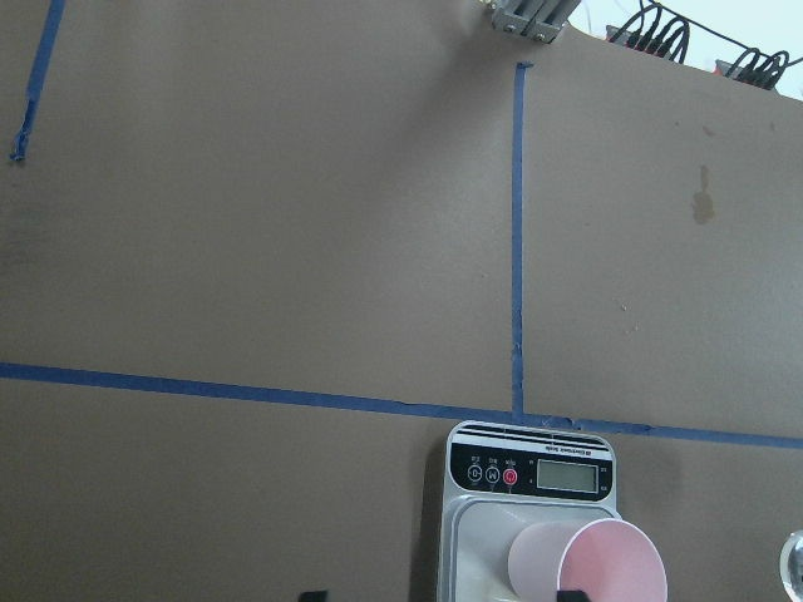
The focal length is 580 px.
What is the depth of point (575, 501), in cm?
46.1
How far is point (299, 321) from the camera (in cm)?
44.9
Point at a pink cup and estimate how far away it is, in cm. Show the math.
Position in the image: (604, 557)
Edges: (508, 559), (660, 559)
Apparent span = 660 - 508 = 152 px
True span: about 9.9 cm
Depth = focal length * true span / apparent span = 580 * 9.9 / 152 = 37.8 cm
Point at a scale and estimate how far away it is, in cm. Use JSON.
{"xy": [515, 479], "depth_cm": 45.1}
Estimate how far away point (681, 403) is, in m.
0.54
